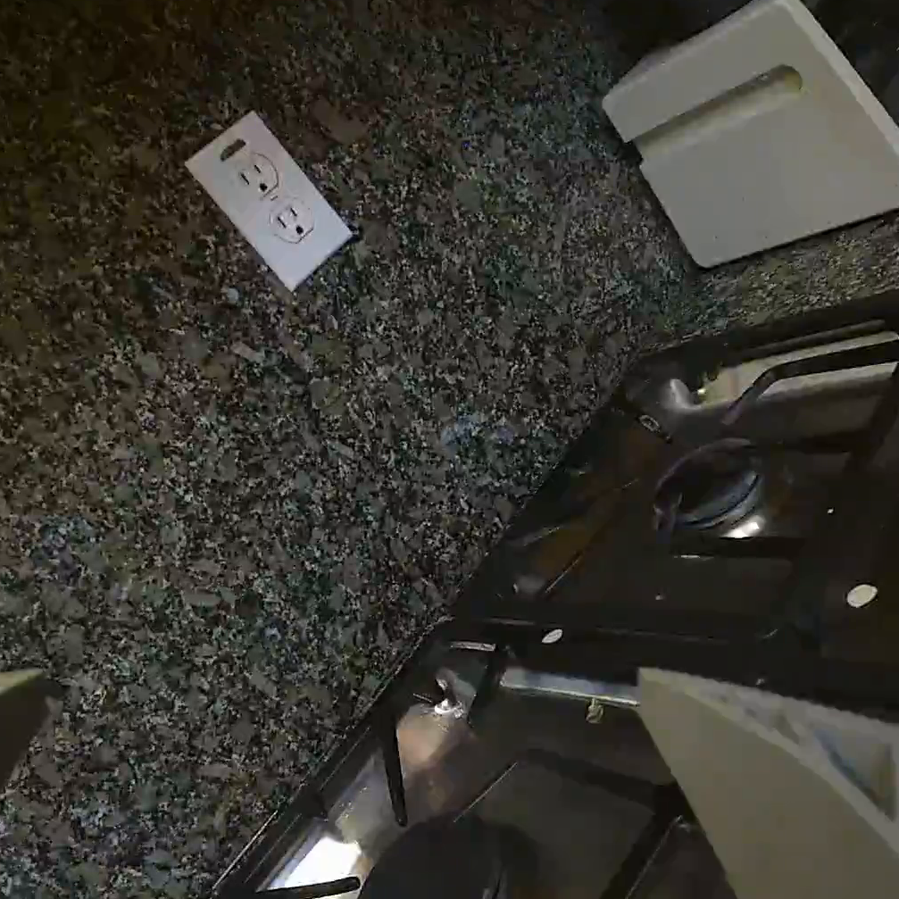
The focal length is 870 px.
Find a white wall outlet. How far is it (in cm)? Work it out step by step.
Pixel: (249, 171)
Endpoints: (218, 136), (320, 263)
Size in the image = sqrt((320 - 218)^2 + (263 - 136)^2) = 163 px
Actual size ≈ 11.1 cm
Depth = focal length * actual size / size in the image = 870 * 11.1 / 163 = 59.2 cm
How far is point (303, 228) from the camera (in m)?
0.61
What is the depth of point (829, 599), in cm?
37.0
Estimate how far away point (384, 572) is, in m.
0.62
